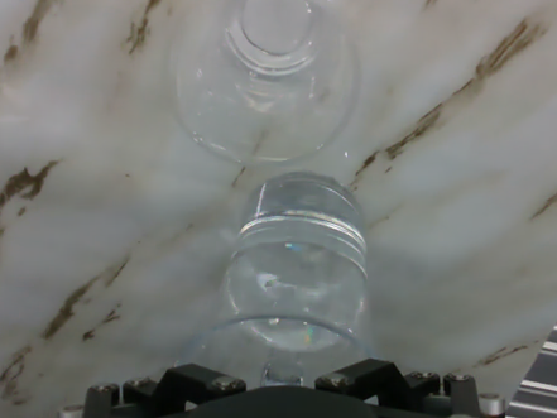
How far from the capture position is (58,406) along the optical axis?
0.470 metres

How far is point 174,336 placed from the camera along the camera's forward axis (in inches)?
16.39

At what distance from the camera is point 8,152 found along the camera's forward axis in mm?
344

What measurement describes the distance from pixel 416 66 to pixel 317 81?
52mm

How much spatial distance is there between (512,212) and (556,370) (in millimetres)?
145

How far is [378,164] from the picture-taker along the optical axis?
0.330 metres

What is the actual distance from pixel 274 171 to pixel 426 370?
0.636ft

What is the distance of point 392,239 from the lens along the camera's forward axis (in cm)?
35.6

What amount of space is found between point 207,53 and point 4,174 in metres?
0.152

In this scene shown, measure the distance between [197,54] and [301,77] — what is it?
56mm

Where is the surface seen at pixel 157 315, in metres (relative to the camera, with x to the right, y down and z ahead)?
(-0.086, 0.075, 0.406)

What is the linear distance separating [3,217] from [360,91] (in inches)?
9.43

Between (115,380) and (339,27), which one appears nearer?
(339,27)

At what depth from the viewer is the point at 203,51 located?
0.303 metres

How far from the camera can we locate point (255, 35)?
0.295 m

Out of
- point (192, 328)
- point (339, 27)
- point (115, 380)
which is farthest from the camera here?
point (115, 380)

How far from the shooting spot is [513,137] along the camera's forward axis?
0.314 meters

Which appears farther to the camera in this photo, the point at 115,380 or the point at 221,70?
the point at 115,380

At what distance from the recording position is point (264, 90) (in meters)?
0.311

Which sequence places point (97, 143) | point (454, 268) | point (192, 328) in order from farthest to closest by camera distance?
1. point (192, 328)
2. point (454, 268)
3. point (97, 143)

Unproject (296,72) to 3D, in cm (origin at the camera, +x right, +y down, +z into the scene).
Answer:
(0.9, -7.3, 30.4)

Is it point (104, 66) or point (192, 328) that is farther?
point (192, 328)

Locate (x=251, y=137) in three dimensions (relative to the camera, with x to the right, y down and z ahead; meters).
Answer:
(-0.015, -0.041, 0.326)
